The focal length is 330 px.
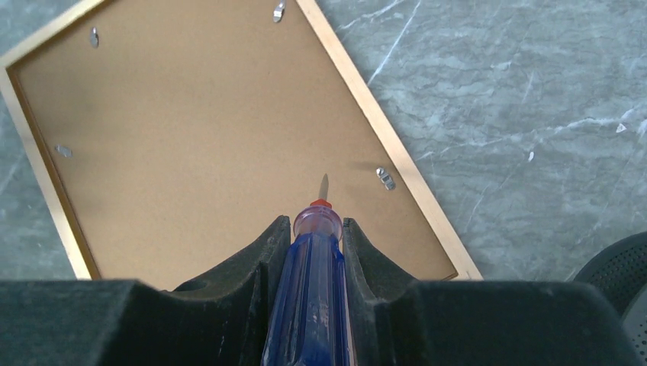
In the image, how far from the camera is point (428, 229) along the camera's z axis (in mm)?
281

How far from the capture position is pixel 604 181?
0.895 ft

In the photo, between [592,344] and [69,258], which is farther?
[69,258]

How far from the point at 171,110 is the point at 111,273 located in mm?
173

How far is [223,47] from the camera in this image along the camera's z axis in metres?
0.325

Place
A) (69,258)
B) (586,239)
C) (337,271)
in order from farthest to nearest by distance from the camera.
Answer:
(69,258) → (586,239) → (337,271)

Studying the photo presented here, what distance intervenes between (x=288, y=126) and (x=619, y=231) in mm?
293

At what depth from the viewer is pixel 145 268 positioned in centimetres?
32.0

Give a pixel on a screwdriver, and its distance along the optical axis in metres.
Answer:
(313, 306), 0.095 metres

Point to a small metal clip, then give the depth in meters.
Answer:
(385,178), 0.289 meters

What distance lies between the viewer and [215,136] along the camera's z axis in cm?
31.9

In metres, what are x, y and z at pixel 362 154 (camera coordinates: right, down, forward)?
(0.030, -0.024, 0.295)

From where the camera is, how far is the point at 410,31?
1.011 ft

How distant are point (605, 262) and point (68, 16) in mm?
562

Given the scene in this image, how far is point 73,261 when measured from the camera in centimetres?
32.3

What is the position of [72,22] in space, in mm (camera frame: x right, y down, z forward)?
(-273, -169, 348)

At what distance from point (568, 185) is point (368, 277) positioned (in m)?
0.276

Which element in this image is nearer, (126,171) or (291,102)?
(291,102)

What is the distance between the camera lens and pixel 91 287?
0.110ft
